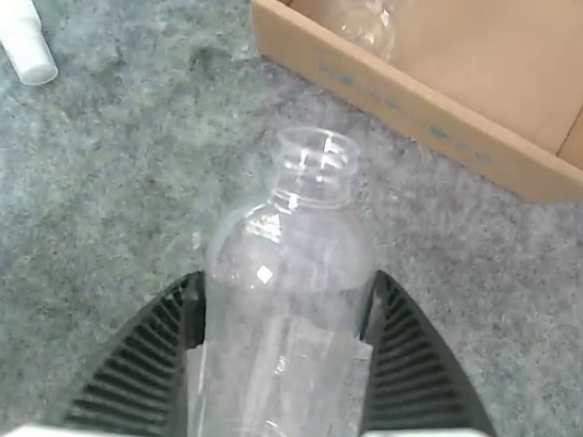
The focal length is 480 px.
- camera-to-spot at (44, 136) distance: 237 mm
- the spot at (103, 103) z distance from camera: 237 mm
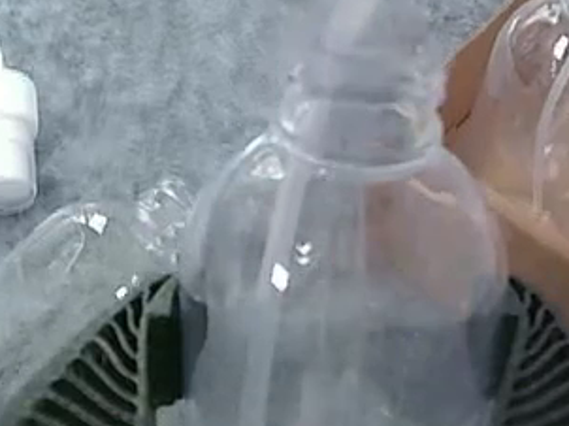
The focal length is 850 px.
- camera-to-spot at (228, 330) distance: 121 mm
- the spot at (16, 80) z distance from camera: 274 mm
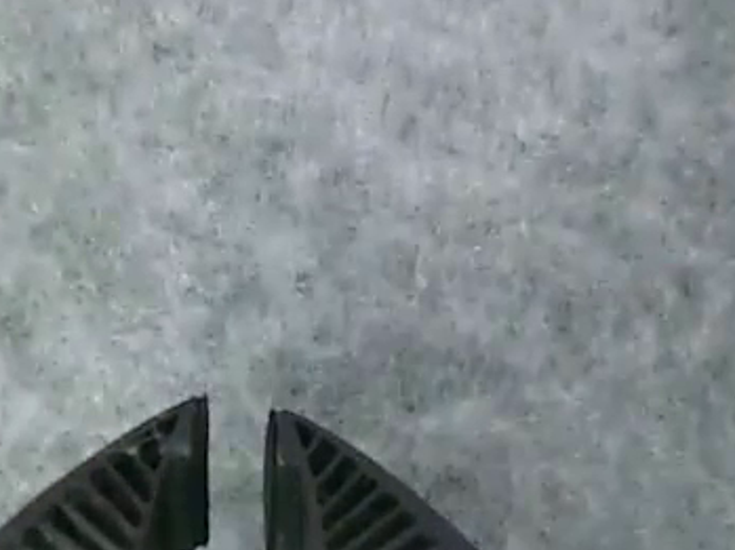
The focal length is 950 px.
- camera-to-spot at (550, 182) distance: 149 mm
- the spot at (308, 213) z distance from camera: 147 mm
